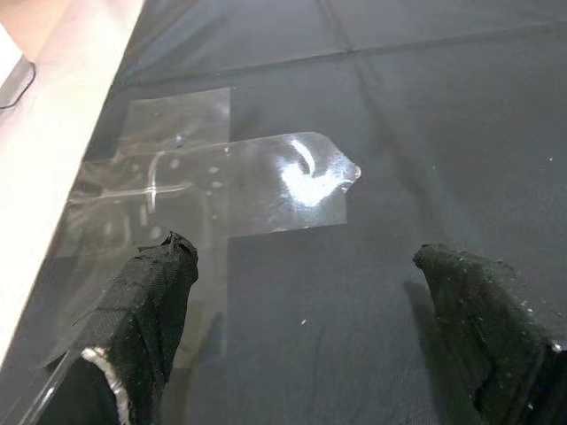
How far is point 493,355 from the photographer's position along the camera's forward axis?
7.0cm

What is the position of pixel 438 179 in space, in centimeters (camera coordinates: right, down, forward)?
(6.7, -1.5, 15.9)

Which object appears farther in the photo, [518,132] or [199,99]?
[199,99]

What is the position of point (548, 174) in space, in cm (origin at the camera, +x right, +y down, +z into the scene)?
(11.2, -1.6, 15.3)

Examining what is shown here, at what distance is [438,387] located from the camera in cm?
11.0

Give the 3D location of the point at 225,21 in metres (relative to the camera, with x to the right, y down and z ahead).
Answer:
(-0.046, -0.145, 0.271)

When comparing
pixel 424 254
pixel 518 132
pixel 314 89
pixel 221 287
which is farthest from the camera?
pixel 314 89

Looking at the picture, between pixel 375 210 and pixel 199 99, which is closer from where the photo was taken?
pixel 375 210

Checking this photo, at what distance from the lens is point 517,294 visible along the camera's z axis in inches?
2.70

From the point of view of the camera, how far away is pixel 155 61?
0.820ft

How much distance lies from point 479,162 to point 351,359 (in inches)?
4.18

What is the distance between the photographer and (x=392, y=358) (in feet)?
0.383

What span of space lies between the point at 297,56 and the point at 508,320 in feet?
0.684

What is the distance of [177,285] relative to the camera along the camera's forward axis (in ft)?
0.281

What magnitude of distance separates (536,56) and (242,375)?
22.5cm

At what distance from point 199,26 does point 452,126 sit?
201 mm

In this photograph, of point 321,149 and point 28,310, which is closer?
point 28,310

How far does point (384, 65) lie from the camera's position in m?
0.214

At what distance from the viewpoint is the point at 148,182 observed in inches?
6.97

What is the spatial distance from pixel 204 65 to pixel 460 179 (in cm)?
17.6

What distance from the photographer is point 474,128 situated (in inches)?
6.86

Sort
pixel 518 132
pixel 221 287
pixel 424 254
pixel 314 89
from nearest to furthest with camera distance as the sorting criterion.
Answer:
pixel 424 254 < pixel 221 287 < pixel 518 132 < pixel 314 89

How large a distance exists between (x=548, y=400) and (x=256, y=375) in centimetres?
8.2
